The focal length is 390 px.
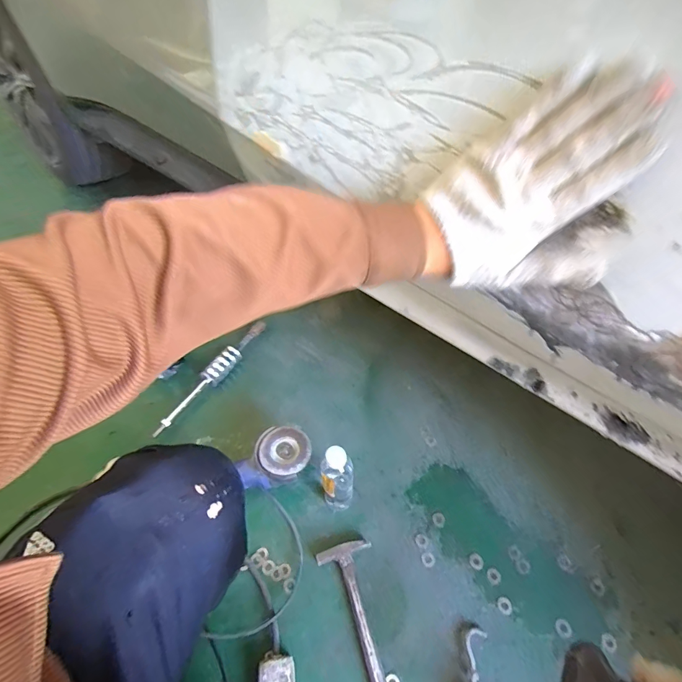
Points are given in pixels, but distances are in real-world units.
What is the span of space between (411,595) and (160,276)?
66.4 centimetres

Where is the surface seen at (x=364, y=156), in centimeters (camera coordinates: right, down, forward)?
(2.5, -19.7, 42.2)

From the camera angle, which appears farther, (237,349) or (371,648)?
(237,349)

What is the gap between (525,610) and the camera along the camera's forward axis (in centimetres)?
65.8

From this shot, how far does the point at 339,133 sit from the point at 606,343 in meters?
0.34

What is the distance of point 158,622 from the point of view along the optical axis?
0.34 m

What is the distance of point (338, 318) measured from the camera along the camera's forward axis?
3.383ft

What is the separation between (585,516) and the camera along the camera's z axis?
2.551 ft

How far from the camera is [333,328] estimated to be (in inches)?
40.30

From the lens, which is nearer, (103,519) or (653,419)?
(103,519)

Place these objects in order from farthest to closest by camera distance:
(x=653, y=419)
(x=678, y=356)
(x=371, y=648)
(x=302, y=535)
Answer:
(x=302, y=535) → (x=371, y=648) → (x=653, y=419) → (x=678, y=356)

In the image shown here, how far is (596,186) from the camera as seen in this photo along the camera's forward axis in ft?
0.93

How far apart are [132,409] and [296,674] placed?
628mm

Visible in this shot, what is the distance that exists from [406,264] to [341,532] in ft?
1.90

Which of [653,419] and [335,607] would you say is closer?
[653,419]

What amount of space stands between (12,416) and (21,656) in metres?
0.13

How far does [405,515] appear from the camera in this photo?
755mm

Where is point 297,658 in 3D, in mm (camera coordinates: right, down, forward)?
(-68, 502, 623)

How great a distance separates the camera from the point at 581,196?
29.1 cm

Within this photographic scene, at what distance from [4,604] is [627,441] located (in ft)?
1.74

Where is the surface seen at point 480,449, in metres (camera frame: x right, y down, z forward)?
(0.302, 0.234, 0.854)

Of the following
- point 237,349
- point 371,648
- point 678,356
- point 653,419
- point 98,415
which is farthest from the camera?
point 237,349

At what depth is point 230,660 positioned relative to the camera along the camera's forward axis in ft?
1.98
